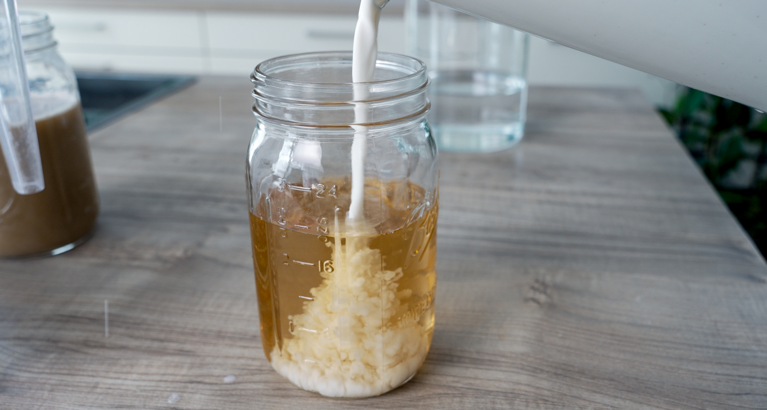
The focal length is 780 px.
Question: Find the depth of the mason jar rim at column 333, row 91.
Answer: 368 mm

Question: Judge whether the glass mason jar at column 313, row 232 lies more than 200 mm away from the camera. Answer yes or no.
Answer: yes

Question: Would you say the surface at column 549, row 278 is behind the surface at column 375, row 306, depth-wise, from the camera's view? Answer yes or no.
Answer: yes

